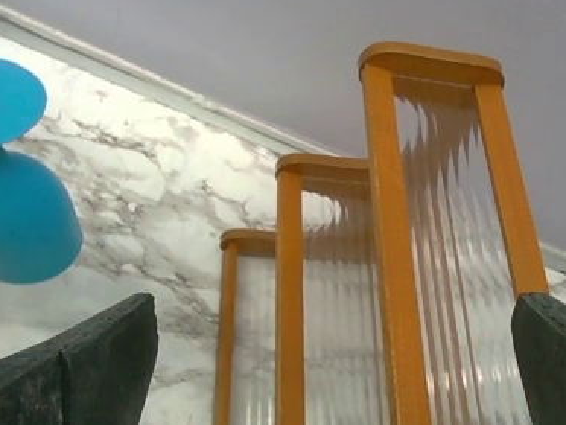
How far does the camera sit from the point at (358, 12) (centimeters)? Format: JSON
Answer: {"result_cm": 59.6}
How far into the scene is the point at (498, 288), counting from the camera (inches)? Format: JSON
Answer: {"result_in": 14.0}
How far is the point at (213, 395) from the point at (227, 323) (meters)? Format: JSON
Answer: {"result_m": 0.068}
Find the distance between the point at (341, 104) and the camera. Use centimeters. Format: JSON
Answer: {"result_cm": 69.9}
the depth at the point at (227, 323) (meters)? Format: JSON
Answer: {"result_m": 0.592}
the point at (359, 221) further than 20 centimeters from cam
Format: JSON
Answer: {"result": true}
